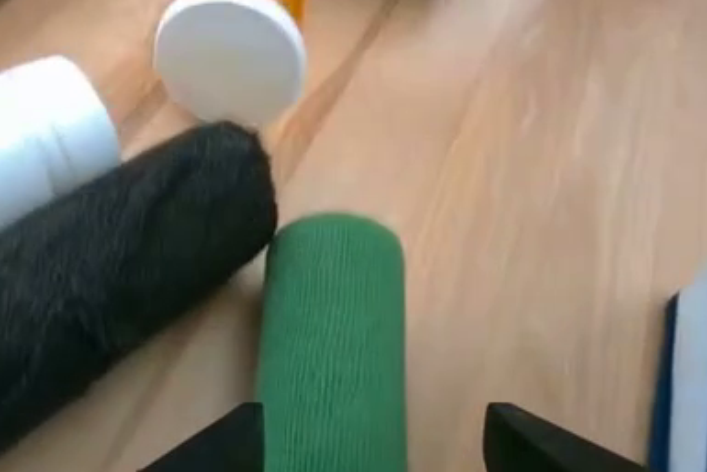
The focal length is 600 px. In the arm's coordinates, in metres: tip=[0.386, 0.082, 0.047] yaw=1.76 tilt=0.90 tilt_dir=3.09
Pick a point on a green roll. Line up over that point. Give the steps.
Green roll: pixel (331, 395)
Spot straight below the gripper: (343, 449)
Error right in the image ~ -0.003 m
Error up in the image ~ 0.011 m
Image right, in the arm's axes = (cos(yaw), sin(yaw)) = (cos(1.76), sin(1.76)) = (-0.188, 0.982)
Image up, in the arm's axes = (-sin(yaw), cos(yaw)) = (-0.982, -0.188)
Move = error right * image right + error up * image up = -0.003 * (-0.188, 0.982) + 0.011 * (-0.982, -0.188) = (-0.010, -0.005) m
New position = tip + move = (0.386, 0.082) + (-0.010, -0.005) = (0.376, 0.077) m
Length of the move = sqrt((-0.010)**2 + (-0.005)**2) = 0.011 m
Already lined up (within 0.02 m)? 0.011 < 0.02, so yes
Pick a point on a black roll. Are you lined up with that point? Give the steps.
Black roll: pixel (39, 311)
Spot straight below the gripper: (343, 449)
Error right in the image ~ -0.063 m
Error up in the image ~ 0.021 m
Image right, in the arm's axes = (cos(yaw), sin(yaw)) = (cos(1.76), sin(1.76)) = (-0.188, 0.982)
Image up, in the arm's axes = (-sin(yaw), cos(yaw)) = (-0.982, -0.188)
Move = error right * image right + error up * image up = -0.063 * (-0.188, 0.982) + 0.021 * (-0.982, -0.188) = (-0.009, -0.066) m
New position = tip + move = (0.386, 0.082) + (-0.009, -0.066) = (0.377, 0.016) m
Length of the move = sqrt((-0.009)**2 + (-0.066)**2) = 0.067 m
Lined up (within 0.02 m)? 0.067 >= 0.02, so no
